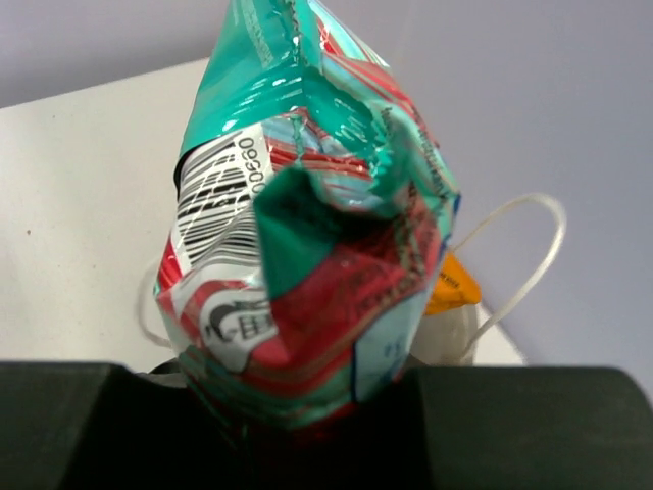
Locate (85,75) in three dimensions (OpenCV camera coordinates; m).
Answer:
(-0.426, -0.310, 0.697)

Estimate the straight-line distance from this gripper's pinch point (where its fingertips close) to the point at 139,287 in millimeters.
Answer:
437

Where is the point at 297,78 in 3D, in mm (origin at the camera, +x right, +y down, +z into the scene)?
(-6, -34, 79)

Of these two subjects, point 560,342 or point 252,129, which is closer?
point 252,129

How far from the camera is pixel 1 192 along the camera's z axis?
1.822 ft

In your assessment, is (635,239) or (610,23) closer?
(610,23)

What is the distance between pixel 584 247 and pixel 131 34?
30.21 inches

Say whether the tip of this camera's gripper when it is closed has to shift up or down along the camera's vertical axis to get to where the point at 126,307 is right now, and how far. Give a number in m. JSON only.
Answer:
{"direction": "down", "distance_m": 0.055}

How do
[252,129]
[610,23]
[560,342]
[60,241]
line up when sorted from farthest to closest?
[60,241] > [560,342] > [610,23] > [252,129]

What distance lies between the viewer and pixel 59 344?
0.466 meters

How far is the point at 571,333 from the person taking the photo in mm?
477

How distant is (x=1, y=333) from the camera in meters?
0.463

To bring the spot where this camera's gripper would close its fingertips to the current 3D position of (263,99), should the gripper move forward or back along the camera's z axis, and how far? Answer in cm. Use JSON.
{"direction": "back", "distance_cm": 7.1}

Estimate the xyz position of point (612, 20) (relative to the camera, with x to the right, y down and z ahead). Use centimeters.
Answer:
(22.9, -18.4, 31.7)

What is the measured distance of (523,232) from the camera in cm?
47.7

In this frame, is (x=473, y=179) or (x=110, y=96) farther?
(x=110, y=96)

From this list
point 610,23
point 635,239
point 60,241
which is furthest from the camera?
point 60,241

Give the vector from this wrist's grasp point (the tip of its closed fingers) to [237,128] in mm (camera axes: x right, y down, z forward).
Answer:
(-11, -41, -71)

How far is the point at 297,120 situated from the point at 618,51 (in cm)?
37.2

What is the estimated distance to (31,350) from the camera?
45.8 centimetres

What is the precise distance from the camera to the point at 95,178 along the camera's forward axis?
589 millimetres

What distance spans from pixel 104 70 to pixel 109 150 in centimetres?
20.0

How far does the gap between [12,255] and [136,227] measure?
0.500 feet

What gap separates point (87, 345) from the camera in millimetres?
470

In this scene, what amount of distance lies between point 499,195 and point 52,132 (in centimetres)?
66.5

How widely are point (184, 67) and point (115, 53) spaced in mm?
115

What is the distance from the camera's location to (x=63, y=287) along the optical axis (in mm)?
500
